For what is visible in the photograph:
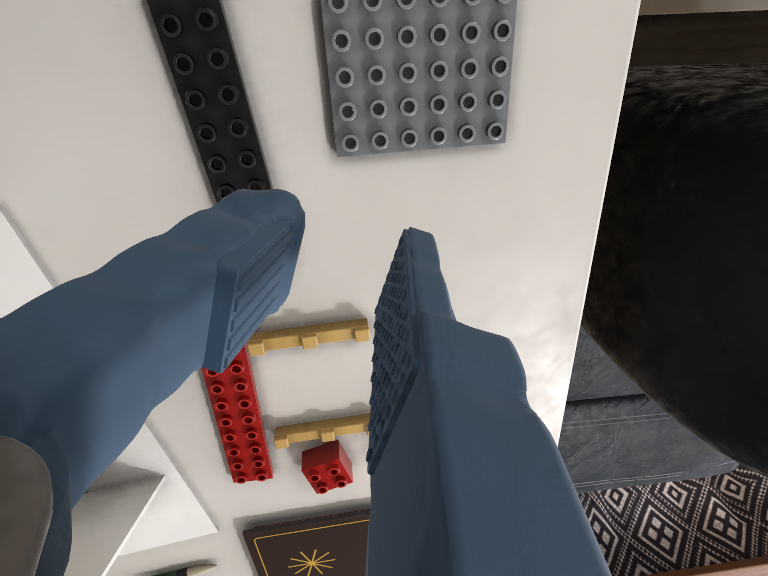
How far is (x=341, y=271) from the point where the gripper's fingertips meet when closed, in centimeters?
14.7

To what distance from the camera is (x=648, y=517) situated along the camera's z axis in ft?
4.89

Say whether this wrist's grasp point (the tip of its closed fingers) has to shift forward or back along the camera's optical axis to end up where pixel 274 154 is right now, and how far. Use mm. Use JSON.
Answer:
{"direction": "forward", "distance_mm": 103}

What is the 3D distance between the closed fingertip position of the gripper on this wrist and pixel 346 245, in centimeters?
13.9

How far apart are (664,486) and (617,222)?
157.9cm

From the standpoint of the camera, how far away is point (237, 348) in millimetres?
105

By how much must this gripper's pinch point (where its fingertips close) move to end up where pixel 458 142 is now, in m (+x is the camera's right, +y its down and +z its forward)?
(0.041, -0.075, 0.106)

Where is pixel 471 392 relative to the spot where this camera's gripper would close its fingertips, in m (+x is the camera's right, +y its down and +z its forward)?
(0.013, 0.023, -0.072)

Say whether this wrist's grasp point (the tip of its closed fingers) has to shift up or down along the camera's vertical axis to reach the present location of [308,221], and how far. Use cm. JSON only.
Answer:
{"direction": "up", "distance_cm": 3.4}

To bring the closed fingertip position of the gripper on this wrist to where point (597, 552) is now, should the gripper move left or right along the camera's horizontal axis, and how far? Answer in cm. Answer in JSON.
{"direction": "right", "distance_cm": 2.4}

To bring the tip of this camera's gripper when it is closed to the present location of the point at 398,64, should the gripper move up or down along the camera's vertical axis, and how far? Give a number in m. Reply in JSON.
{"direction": "up", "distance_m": 0.107}

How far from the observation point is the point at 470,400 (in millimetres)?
70

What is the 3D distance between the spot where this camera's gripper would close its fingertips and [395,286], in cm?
2.3

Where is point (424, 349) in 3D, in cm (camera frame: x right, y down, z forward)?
(0.7, 1.1, 8.0)

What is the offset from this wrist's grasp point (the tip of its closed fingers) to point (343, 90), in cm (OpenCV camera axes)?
(-2.2, -9.5, 8.6)

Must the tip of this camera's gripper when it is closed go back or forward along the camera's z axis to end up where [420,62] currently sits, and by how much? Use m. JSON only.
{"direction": "forward", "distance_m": 0.084}

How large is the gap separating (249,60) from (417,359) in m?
0.20

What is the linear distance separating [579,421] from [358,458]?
2.242 feet

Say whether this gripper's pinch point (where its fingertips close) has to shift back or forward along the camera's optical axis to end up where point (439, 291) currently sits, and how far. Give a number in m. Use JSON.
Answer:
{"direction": "back", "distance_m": 0.041}

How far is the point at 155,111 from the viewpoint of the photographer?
23.0 cm
